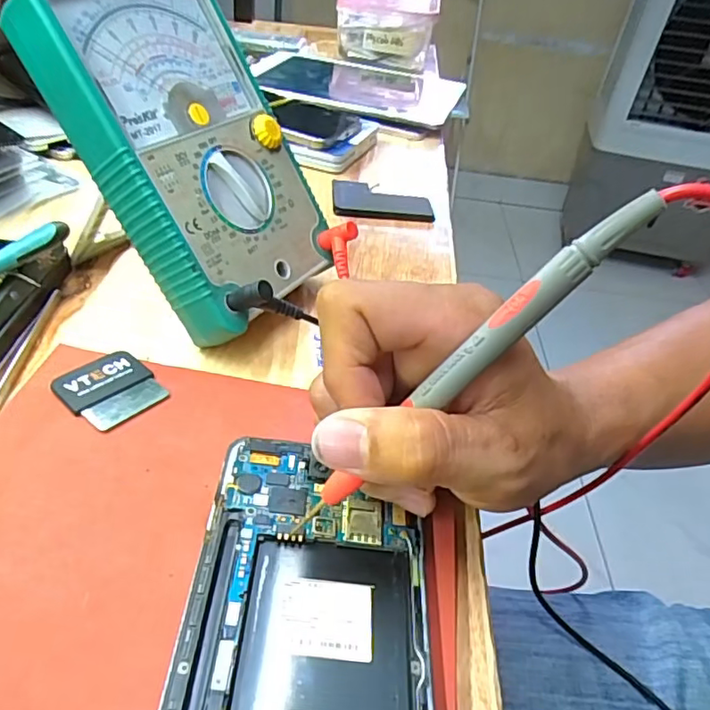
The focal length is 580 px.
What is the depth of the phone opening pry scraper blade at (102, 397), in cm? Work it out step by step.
Edges: (71, 412), (148, 368)
Actual span ≈ 4.0 cm
Span in the image = √((148 - 71)² + (412 - 368)²) = 89 px
Depth = focal length × actual span / span in the image = 580 × 4.0 / 89 = 26.1 cm
